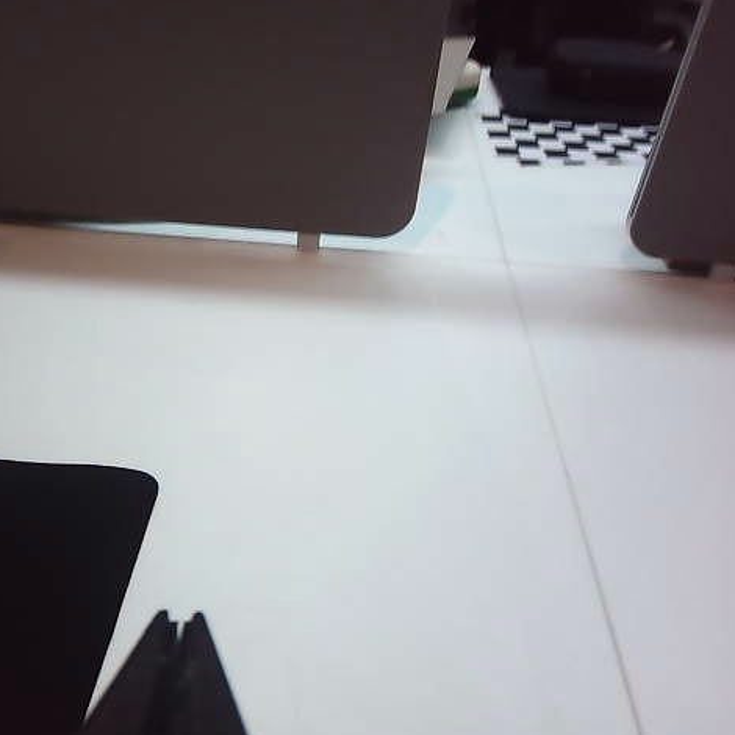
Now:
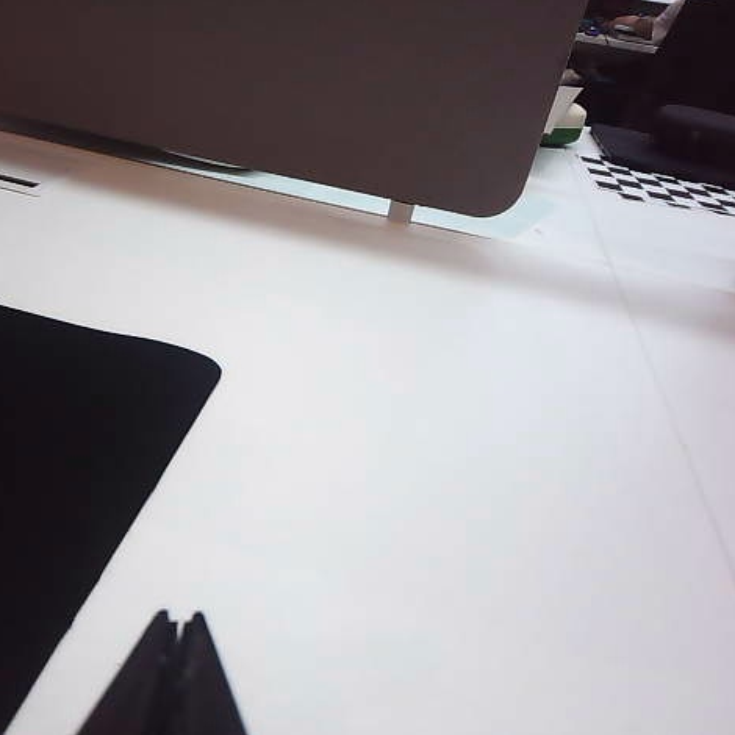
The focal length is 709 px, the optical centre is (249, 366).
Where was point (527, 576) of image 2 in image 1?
[434, 650]
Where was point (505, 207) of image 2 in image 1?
[404, 223]
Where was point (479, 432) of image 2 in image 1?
[391, 499]
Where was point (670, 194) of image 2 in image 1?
[566, 149]
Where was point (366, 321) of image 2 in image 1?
[285, 388]
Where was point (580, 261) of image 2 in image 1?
[479, 263]
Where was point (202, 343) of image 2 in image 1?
[139, 452]
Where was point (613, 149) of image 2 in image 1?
[511, 98]
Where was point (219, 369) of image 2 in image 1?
[156, 485]
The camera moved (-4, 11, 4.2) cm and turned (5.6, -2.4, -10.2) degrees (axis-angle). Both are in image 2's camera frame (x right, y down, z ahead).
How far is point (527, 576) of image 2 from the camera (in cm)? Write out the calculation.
Same point in image 1: (434, 650)
Lens distortion: small
Without the rotation = (434, 650) rotated by (-5.6, 2.4, 10.2) degrees = (413, 771)
Disparity in y = 771 - 576 = 195 px
Pixels from centre = 771 - 366 = 405 px
Depth = (focal length · move down - pixels from centre · move ahead) / disparity = (709 · 11 - 405 · 4.2) / 195 = (7799 - 1701) / 195 = 6098 / 195 = 31.3 cm
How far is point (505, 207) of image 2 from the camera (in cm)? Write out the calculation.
Same point in image 1: (404, 223)
Lens distortion: small
Without the rotation = (404, 223) rotated by (-5.6, 2.4, 10.2) degrees = (450, 325)
Disparity in y = 325 - 207 = 118 px
Pixels from centre = 325 - 366 = -41 px
Depth = (focal length · move down - pixels from centre · move ahead) / disparity = (709 · 11 - (-41) · 4.2) / 118 = (7799 - (-172.2)) / 118 = 7971.2 / 118 = 67.6 cm
